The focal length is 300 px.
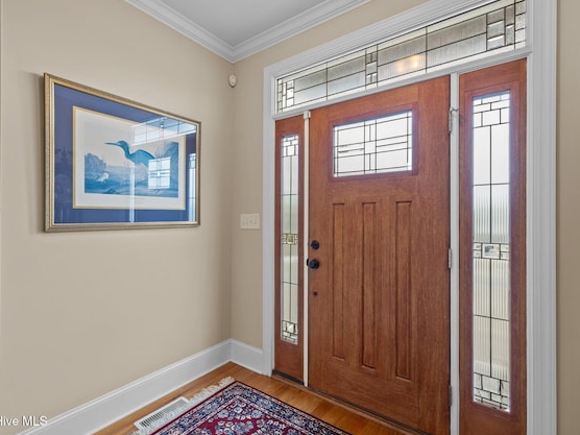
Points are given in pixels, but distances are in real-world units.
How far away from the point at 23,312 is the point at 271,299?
1.54 meters

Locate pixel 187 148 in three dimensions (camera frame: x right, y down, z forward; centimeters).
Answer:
(-81, -54, 230)

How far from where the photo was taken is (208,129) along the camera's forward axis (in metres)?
2.49

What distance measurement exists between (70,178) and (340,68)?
6.18 feet

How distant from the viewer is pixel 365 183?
6.47ft

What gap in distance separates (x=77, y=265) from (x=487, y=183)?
7.68ft

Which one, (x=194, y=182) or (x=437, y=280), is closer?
(x=437, y=280)

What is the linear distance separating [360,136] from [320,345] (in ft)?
4.99

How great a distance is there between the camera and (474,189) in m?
1.62

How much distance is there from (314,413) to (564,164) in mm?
1986

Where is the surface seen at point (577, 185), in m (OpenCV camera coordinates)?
(1.32, -0.15, 1.38)

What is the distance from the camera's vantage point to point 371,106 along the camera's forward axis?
6.43 ft

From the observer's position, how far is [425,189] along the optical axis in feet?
5.76

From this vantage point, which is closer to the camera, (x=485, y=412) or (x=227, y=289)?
(x=485, y=412)

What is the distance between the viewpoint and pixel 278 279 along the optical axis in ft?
7.93

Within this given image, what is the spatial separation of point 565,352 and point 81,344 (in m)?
2.54

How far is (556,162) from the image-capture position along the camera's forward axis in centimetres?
141

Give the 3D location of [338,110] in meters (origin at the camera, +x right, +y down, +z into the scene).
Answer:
(0.34, -0.76, 2.11)

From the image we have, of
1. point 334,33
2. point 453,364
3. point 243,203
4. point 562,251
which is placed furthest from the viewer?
point 243,203

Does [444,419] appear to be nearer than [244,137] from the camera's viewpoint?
Yes

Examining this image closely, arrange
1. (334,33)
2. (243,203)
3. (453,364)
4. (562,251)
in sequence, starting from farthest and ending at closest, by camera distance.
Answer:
(243,203) → (334,33) → (453,364) → (562,251)

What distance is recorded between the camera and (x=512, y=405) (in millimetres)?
1507

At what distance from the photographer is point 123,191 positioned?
1915 mm
